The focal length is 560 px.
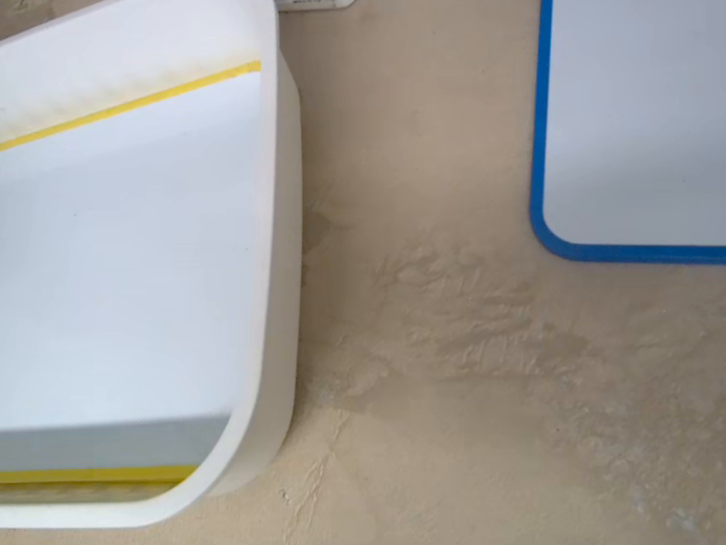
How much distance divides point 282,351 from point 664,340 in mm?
149

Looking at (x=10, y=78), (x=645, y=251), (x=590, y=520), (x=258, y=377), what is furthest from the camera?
(x=10, y=78)

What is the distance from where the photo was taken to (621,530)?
0.213 meters

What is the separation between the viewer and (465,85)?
0.297 m

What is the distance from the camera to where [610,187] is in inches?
10.04

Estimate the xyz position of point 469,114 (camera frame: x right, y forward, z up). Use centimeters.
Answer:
(5.1, 29.1, 7.4)

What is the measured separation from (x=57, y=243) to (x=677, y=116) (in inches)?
13.59

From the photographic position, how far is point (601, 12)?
28.5 cm

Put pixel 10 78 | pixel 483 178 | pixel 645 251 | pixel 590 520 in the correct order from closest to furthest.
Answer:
1. pixel 590 520
2. pixel 645 251
3. pixel 483 178
4. pixel 10 78

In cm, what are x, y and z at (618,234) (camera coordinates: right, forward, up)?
(10.4, 24.7, 1.5)

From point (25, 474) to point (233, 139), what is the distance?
8.47 inches

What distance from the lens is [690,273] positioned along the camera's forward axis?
0.238 metres

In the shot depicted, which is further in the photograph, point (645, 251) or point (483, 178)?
point (483, 178)

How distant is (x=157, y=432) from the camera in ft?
0.906

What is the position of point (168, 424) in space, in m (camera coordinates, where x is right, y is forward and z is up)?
(-0.102, 0.275, -0.073)

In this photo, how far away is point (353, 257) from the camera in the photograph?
281mm

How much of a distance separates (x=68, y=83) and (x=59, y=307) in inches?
5.34

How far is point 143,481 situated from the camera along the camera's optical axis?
0.267 m

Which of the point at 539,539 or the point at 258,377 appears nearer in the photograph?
the point at 258,377

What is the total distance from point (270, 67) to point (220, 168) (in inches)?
3.80

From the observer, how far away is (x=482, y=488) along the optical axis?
0.755 feet

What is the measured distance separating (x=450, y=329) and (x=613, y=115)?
115mm
